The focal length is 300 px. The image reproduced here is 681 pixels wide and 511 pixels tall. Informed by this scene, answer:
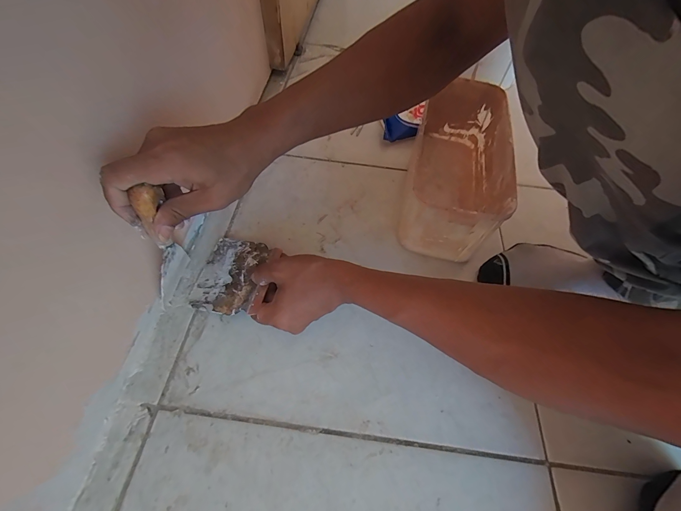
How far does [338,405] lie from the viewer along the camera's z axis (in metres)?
0.33

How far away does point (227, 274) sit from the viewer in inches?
15.27

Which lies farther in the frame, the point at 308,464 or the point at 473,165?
the point at 473,165

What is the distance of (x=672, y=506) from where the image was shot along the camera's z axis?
9.66 inches

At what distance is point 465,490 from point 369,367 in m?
0.14

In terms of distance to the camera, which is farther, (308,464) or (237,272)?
(237,272)

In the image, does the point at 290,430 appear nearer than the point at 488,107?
Yes

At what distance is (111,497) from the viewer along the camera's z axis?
0.27 meters

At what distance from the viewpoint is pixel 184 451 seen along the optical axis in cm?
29.4

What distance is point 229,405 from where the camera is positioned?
31.9 centimetres

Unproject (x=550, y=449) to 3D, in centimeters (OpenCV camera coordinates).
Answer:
(21.8, 20.1, 31.5)

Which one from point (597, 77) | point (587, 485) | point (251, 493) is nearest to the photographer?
point (597, 77)

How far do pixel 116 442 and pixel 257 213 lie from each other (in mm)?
307

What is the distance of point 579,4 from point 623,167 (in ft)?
0.33

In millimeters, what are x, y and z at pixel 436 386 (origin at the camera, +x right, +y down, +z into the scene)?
(108, 147, 341)

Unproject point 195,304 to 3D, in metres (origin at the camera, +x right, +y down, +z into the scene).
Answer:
(-0.177, 0.059, 0.370)

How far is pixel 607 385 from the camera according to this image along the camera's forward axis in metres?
0.17

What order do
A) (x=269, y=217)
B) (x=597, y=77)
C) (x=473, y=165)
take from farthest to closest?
(x=473, y=165) → (x=269, y=217) → (x=597, y=77)

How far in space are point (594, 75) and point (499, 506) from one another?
1.160 feet

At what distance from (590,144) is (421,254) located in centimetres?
25.3

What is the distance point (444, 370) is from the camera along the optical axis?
34.9 centimetres

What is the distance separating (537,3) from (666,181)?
0.430 feet

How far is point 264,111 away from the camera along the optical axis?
0.28 meters
